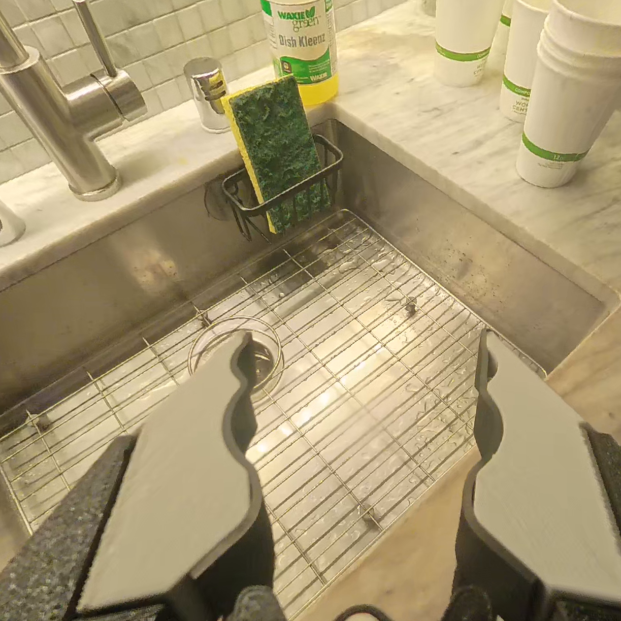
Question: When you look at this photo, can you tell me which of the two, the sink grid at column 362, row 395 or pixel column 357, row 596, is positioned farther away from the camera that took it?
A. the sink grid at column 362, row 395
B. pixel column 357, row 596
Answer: A

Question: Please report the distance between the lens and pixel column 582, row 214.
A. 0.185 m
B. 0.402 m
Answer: B

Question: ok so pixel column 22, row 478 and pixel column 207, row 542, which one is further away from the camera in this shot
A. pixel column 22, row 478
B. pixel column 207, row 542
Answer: A

